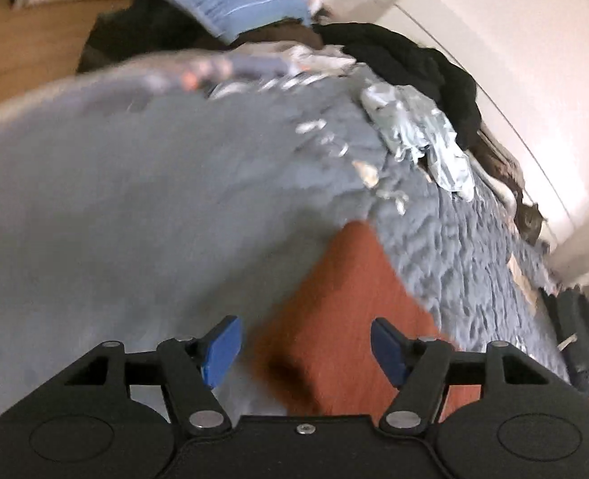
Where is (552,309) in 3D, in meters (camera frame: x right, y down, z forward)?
(0.911, 0.247, 0.918)

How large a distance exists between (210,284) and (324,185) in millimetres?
205

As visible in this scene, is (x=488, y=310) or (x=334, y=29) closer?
(x=488, y=310)

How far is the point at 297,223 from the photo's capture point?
0.996ft

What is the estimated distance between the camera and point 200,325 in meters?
0.186

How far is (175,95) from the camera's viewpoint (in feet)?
0.968

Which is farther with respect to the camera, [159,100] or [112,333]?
[159,100]

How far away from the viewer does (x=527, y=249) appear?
1268 mm

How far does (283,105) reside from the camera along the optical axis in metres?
0.427

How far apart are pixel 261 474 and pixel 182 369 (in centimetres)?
4.3

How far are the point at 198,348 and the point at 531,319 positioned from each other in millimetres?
937

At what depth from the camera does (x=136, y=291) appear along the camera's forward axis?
169 mm

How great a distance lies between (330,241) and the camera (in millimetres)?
317

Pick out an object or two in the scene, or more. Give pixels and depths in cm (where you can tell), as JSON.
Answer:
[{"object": "rust-red cloth", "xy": [342, 304]}, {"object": "grey quilt", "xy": [95, 214], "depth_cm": 17.5}]

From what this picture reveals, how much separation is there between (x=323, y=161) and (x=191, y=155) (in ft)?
0.610

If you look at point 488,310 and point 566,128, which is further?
point 566,128

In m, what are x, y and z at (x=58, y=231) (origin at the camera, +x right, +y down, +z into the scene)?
(-0.131, -0.005, 0.153)

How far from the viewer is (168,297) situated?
181mm
